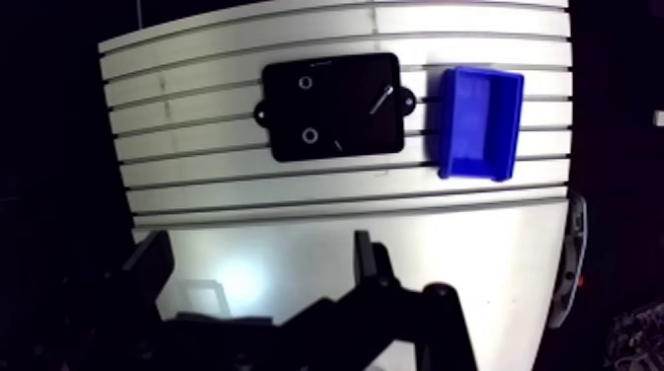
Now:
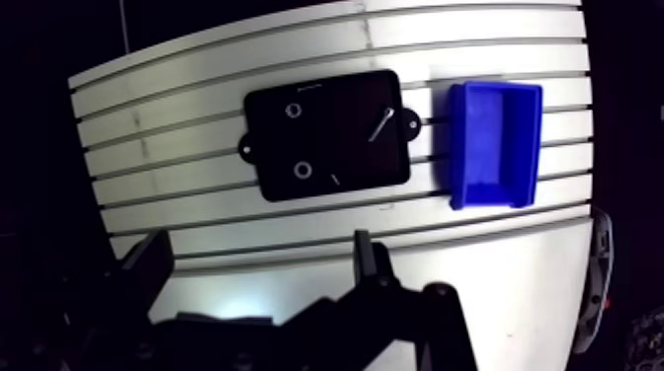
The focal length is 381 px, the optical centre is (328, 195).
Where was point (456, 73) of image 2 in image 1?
[449, 60]
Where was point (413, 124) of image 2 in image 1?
[409, 101]
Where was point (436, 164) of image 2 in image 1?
[427, 138]
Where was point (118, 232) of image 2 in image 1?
[134, 186]
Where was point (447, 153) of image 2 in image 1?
[437, 129]
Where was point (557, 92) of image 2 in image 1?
[540, 82]
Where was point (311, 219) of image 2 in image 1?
[314, 180]
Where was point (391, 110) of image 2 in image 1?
[391, 88]
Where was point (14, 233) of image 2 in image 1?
[17, 196]
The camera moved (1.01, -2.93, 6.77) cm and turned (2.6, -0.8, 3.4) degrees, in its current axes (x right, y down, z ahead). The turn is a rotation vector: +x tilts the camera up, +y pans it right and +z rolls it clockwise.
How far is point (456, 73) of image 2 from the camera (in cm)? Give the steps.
Same point in image 1: (449, 60)
Lens distortion: too large to triangulate
Estimated depth ≈ 45.9 cm
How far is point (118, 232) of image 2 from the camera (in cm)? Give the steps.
Same point in image 1: (134, 186)
Lens distortion: too large to triangulate
Estimated depth ≈ 55.7 cm
